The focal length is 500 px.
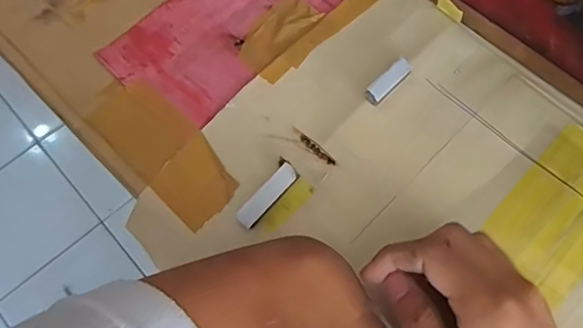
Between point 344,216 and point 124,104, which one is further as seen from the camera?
point 124,104

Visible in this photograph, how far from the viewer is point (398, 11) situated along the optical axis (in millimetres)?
354

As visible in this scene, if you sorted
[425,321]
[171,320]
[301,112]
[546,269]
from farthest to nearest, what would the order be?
[301,112] → [546,269] → [425,321] → [171,320]

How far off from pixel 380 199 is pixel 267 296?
10.9 centimetres

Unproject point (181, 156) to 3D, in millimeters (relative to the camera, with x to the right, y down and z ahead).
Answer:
(-68, -4, 323)

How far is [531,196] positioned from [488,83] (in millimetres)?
82

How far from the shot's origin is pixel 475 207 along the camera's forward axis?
301 millimetres

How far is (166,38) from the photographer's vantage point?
0.36 metres

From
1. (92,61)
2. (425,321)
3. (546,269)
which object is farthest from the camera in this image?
(92,61)

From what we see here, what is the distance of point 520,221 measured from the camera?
0.965 ft

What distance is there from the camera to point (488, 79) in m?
0.33

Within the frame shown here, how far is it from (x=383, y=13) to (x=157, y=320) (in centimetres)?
25.9

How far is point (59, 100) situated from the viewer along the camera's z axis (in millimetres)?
349

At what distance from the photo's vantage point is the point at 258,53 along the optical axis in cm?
34.7

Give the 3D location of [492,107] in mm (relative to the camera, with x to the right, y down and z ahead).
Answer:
(134, -37, 326)

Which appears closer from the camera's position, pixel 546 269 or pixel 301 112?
pixel 546 269

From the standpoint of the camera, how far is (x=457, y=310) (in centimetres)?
22.4

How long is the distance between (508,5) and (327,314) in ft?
0.67

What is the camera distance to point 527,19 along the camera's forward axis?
0.28 metres

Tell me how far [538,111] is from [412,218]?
0.372ft

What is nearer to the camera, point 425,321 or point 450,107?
point 425,321

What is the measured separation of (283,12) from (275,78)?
5.8 centimetres

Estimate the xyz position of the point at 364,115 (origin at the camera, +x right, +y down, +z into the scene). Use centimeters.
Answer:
(4.8, -3.1, 32.3)
